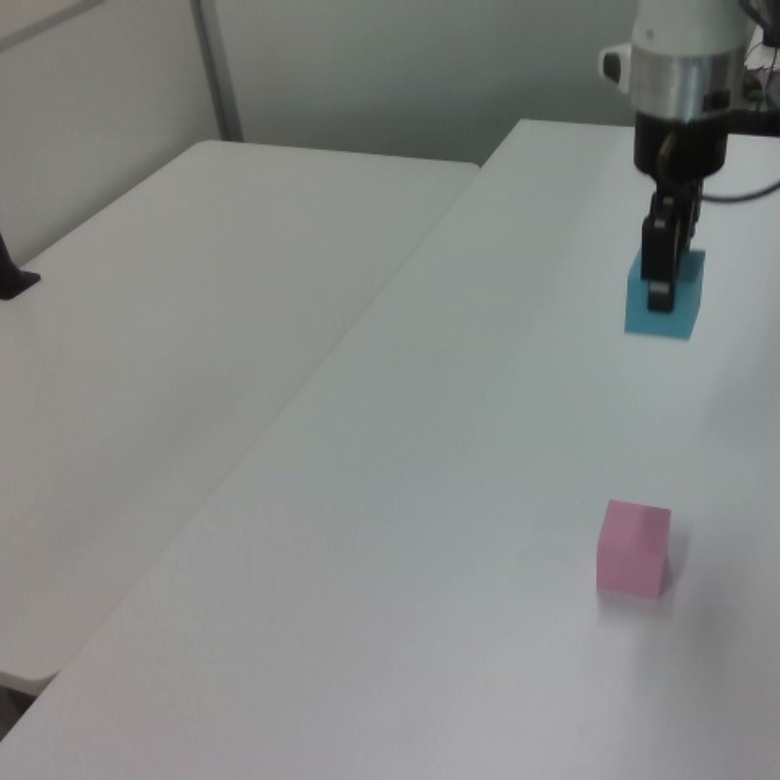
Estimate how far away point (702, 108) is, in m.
0.768
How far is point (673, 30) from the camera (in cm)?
74.1
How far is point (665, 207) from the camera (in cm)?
81.8
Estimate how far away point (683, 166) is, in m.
0.803
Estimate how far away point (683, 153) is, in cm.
79.7
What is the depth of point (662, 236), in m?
0.812
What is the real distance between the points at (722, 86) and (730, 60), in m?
0.020
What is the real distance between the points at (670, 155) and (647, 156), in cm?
2.2
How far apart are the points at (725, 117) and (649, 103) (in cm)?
6.8
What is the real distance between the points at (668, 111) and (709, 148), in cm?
5.1
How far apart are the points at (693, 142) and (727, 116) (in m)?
0.040
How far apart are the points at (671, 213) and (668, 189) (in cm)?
2.1
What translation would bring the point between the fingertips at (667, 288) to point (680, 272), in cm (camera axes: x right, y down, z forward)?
1.6, -1.7, 1.9
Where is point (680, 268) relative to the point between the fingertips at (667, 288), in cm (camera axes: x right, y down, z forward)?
1.6, -2.0, 1.7
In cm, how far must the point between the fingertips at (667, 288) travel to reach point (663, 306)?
3.5
